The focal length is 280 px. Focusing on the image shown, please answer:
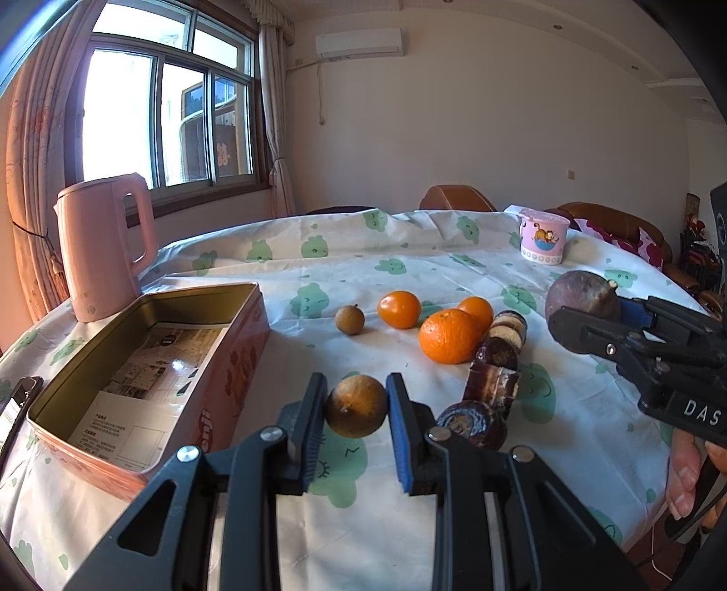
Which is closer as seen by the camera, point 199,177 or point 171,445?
point 171,445

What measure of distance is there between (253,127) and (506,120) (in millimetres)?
2278

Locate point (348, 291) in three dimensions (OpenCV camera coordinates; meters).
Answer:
(-0.008, -0.022, 0.309)

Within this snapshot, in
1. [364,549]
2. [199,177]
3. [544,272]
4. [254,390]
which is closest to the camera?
[364,549]

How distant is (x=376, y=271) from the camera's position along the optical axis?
384 millimetres

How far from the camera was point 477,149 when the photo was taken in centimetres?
204.6

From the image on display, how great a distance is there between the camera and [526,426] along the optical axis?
0.137m

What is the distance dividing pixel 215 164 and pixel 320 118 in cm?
118.2

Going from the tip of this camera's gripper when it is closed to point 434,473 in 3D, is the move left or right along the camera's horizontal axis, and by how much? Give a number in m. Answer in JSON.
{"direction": "right", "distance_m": 0.022}

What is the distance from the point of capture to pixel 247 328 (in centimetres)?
19.8

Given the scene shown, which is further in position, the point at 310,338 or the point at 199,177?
the point at 199,177

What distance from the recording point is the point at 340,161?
2.319m

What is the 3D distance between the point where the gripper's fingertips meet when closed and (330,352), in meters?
0.093

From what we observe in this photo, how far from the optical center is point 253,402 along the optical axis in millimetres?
174

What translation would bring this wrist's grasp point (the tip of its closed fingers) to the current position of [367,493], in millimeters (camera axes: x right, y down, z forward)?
(6, 53, -17)

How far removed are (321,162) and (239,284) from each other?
8.271 ft

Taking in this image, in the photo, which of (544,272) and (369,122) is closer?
(544,272)

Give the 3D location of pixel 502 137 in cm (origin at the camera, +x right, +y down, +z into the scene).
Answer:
(135.5, -159.9, 193.5)

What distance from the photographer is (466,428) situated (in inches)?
4.74

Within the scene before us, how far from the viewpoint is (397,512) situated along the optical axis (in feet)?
0.339

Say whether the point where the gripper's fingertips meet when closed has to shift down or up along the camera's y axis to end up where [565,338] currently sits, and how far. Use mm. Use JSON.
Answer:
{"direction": "up", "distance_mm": 21}

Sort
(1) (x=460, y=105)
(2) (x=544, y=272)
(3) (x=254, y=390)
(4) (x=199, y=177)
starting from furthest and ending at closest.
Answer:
(1) (x=460, y=105), (4) (x=199, y=177), (2) (x=544, y=272), (3) (x=254, y=390)

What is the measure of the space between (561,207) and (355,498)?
297.9cm

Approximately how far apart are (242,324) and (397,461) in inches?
5.95

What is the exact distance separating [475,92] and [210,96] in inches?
87.26

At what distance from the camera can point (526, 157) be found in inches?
77.16

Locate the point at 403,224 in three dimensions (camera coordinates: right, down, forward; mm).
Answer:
(83, -151, 465)
